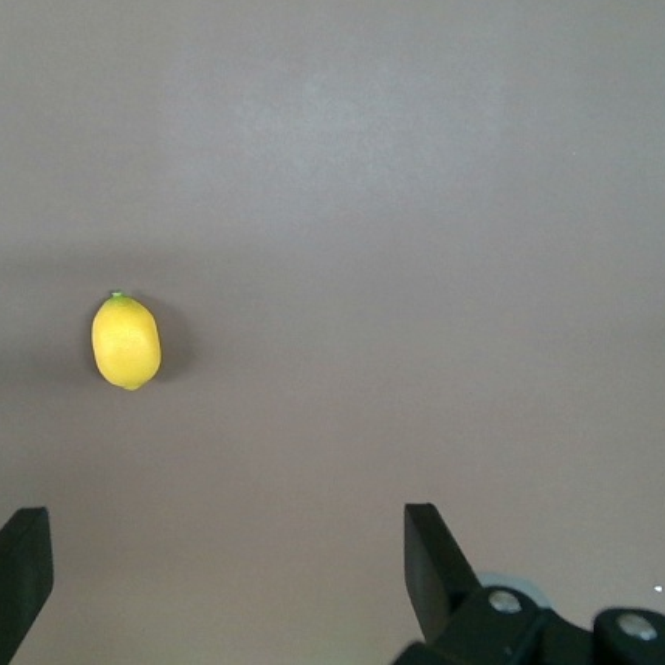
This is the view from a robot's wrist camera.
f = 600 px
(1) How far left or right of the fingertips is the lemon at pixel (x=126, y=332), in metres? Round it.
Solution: It comes to 0.11 m to the left.
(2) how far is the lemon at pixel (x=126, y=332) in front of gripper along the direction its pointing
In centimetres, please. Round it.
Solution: About 38 cm.
